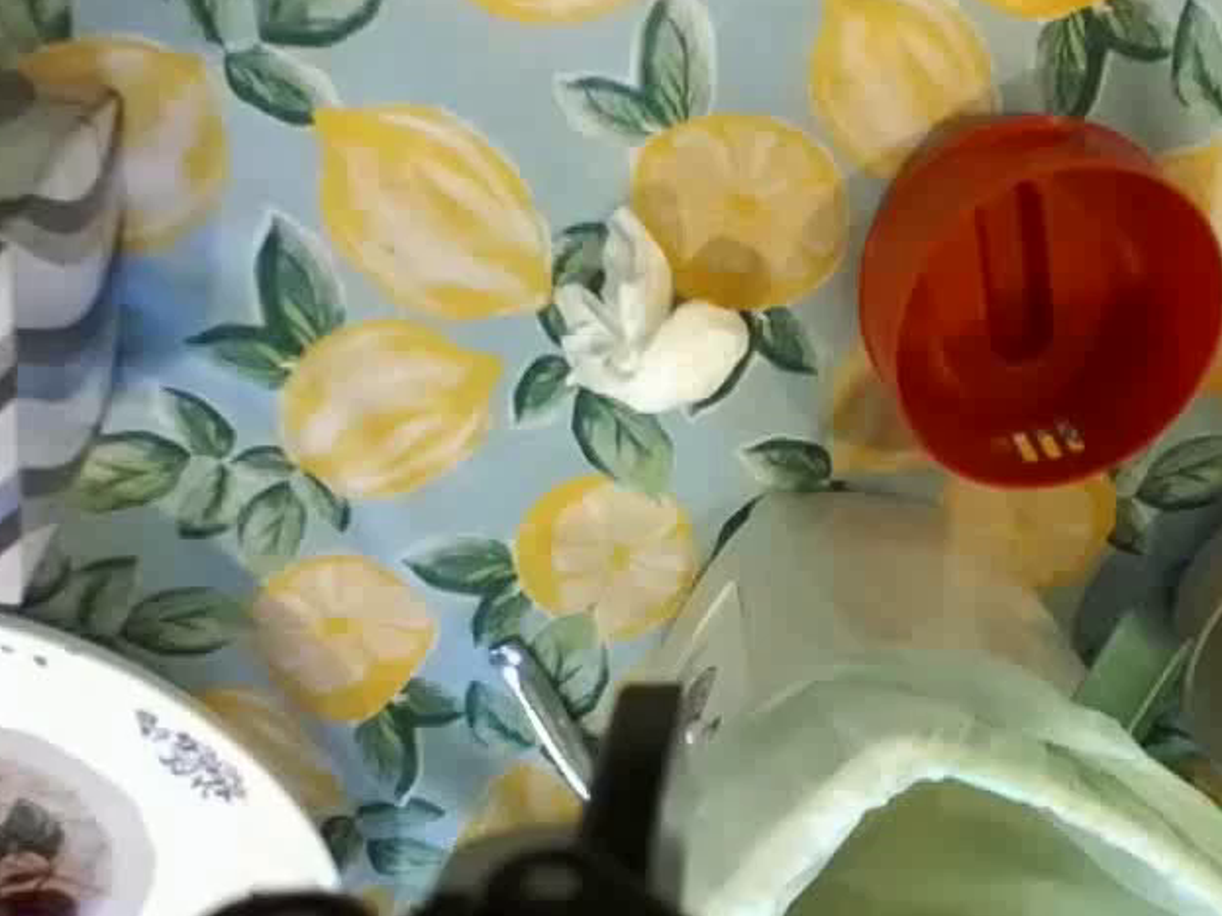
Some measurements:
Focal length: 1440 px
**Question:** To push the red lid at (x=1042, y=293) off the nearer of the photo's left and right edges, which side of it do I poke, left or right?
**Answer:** Left

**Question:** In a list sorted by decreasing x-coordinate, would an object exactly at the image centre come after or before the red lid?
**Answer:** After

